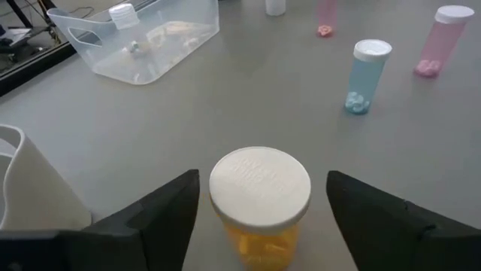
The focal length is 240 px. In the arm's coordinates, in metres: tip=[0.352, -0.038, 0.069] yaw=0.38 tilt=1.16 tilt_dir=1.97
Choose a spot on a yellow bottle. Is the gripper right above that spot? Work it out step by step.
Yellow bottle: at (260, 202)
Where the gripper would land: (265, 180)
Gap right in the image ~ -0.003 m
Gap up in the image ~ -0.016 m
Image right, in the arm's axes = (cos(yaw), sin(yaw)) = (cos(0.38), sin(0.38)) = (0.929, 0.371)
Image up, in the arm's axes = (-sin(yaw), cos(yaw)) = (-0.371, 0.929)
Move = gap right * image right + gap up * image up = -0.003 * (0.929, 0.371) + (-0.016) * (-0.371, 0.929) = (0.003, -0.016) m
New position = tip + move = (0.352, -0.038) + (0.003, -0.016) = (0.355, -0.054) m
Distance to move = sqrt(0.003**2 + (-0.016)**2) = 0.016 m
Lined up (within 0.02 m)? 0.016 < 0.02, so yes
